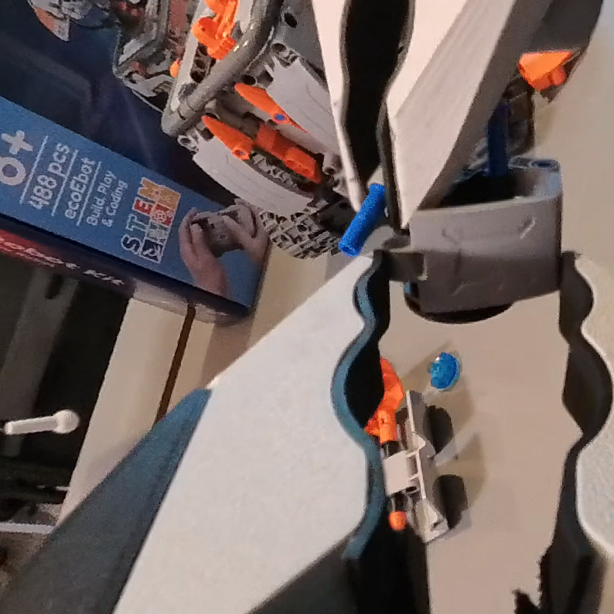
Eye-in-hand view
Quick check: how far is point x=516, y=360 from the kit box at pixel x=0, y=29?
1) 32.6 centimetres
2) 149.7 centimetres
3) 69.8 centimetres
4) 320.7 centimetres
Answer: 1
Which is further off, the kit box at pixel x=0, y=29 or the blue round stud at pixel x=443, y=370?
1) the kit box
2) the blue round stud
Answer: 1
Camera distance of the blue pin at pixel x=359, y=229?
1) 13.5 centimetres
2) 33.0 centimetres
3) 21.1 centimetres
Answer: 1
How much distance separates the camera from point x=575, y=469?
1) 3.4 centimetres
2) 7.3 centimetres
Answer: 2
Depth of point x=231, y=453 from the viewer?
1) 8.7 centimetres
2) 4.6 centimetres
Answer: 1
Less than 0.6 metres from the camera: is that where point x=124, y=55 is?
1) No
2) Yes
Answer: 2
